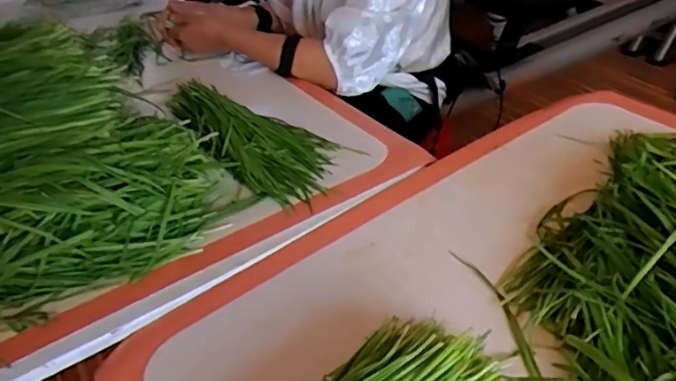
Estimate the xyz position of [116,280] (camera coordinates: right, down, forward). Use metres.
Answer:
(-0.241, 0.098, 0.633)

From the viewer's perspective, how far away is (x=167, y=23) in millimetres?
1054

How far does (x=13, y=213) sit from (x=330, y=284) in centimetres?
33.6

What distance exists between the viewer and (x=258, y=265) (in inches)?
25.50

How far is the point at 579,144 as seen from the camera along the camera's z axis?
2.547 feet

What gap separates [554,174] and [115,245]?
0.534 metres

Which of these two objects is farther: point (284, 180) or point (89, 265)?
point (284, 180)

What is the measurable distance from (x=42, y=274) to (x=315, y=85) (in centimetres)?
60.2

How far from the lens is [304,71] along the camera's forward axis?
3.411ft

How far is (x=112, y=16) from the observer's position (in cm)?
139.7

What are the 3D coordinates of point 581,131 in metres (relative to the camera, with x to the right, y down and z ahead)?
(0.333, -0.080, 0.795)

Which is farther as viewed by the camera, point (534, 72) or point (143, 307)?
point (534, 72)

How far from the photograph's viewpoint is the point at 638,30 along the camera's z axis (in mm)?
2451

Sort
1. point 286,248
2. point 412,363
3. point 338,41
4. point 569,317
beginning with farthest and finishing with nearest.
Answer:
point 338,41
point 286,248
point 569,317
point 412,363

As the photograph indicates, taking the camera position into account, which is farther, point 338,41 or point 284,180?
point 338,41

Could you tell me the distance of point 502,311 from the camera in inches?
22.27

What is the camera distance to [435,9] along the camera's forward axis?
106.8 centimetres

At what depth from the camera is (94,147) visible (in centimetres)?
64.2

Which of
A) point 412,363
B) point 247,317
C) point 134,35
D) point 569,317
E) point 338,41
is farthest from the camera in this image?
point 134,35

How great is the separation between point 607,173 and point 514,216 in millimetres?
138

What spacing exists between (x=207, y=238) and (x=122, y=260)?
0.317 feet

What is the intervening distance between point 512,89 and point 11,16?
1.554 meters

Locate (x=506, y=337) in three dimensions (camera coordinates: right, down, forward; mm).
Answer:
(157, 136, 541)
